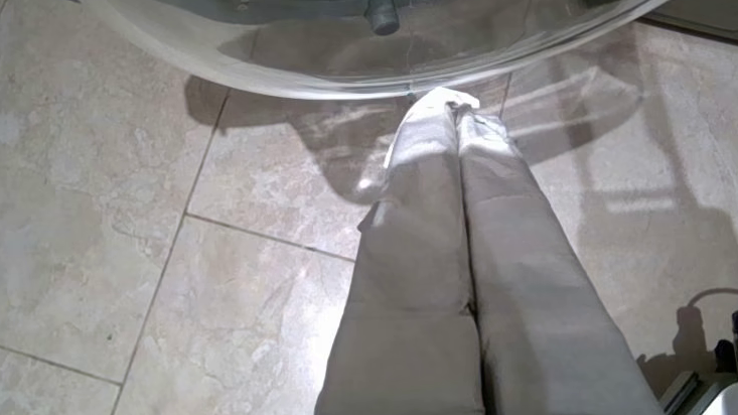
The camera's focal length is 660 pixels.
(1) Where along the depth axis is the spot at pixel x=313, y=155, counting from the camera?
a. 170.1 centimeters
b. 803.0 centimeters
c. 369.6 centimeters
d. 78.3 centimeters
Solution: d
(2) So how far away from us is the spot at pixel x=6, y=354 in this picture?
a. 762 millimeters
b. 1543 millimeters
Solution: a
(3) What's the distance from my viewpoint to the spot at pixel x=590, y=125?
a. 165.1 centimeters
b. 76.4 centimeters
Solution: b
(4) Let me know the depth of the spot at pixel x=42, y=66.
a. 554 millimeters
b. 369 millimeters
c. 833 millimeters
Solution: c
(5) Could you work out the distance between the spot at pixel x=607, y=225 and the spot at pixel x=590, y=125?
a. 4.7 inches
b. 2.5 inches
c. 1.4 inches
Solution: a
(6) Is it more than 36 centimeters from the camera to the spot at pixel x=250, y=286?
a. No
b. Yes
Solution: b
